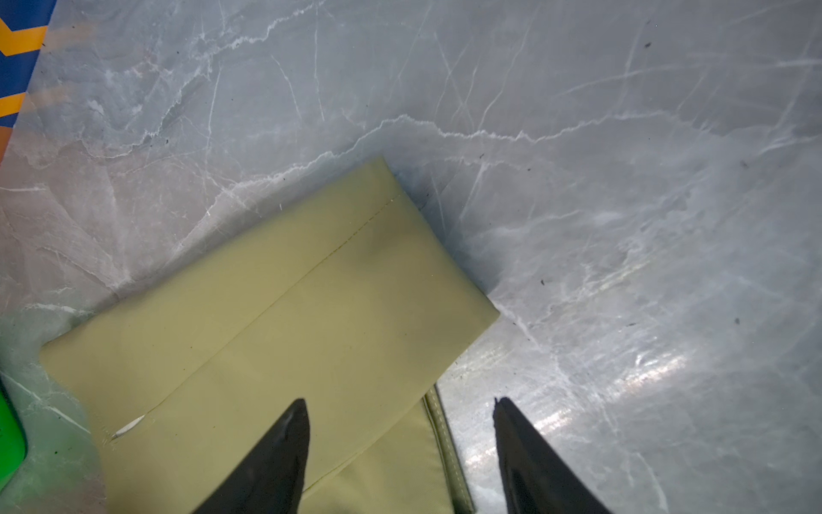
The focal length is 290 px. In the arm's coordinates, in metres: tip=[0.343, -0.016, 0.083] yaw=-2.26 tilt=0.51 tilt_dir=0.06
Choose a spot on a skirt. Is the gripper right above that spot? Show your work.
Skirt: at (288, 312)
Going straight down, the gripper lands at: (448, 337)
Gap right in the picture: about -0.105 m
Gap up in the picture: about 0.003 m
Picture right, in the arm's axes = (cos(yaw), sin(yaw)) = (cos(-2.26), sin(-2.26)) = (-0.636, -0.772)
Picture up, in the arm's axes = (-sin(yaw), cos(yaw)) = (0.772, -0.636)
Move = gap right * picture right + gap up * picture up = -0.105 * (-0.636, -0.772) + 0.003 * (0.772, -0.636) = (0.069, 0.079) m
New position = tip + move = (0.343, -0.016) + (0.069, 0.079) = (0.412, 0.063) m
Length of the move = sqrt(0.069^2 + 0.079^2) = 0.105 m
Lined up (within 0.02 m)? 0.105 >= 0.02, so no
